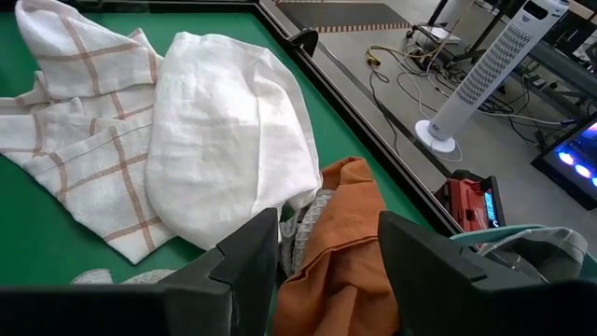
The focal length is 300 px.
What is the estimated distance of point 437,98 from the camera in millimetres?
2511

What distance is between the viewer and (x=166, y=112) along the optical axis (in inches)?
11.70

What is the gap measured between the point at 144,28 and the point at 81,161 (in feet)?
1.042

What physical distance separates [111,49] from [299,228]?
0.888 ft

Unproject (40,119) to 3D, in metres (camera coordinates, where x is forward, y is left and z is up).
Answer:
(0.303, 0.266, 0.051)

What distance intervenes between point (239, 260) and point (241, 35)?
1.896 feet

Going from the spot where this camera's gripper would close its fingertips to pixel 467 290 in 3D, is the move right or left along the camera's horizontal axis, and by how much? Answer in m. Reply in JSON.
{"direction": "right", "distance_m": 0.022}

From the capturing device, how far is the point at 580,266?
25.0 centimetres

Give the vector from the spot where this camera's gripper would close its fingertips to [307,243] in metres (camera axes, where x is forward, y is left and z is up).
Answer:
(0.140, 0.007, -0.042)

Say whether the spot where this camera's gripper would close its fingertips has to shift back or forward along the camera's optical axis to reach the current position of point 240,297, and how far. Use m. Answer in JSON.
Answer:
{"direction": "back", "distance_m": 0.048}

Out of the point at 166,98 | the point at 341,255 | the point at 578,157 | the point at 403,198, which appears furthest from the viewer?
the point at 578,157

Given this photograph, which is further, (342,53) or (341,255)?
(342,53)

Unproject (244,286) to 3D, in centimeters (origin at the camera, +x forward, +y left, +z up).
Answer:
(6.4, 1.2, -2.5)

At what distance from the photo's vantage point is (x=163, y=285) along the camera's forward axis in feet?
0.118

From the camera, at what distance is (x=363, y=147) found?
46.8cm

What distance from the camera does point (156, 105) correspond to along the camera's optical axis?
30.1 centimetres

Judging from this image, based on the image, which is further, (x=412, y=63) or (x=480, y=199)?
(x=412, y=63)

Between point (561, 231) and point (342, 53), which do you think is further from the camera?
point (342, 53)

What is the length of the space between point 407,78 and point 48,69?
263.7 centimetres

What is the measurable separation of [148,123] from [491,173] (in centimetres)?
229.8

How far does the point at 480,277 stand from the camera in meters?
0.060

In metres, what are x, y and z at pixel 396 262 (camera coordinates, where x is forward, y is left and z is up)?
(0.090, -0.028, -0.028)

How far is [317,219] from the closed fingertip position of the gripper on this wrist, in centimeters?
14.9

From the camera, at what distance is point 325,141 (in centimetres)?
45.3

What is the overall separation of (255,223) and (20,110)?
37.6 cm

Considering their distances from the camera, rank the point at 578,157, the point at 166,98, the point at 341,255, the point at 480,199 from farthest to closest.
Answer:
the point at 578,157 → the point at 480,199 → the point at 166,98 → the point at 341,255

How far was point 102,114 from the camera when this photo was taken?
0.304 meters
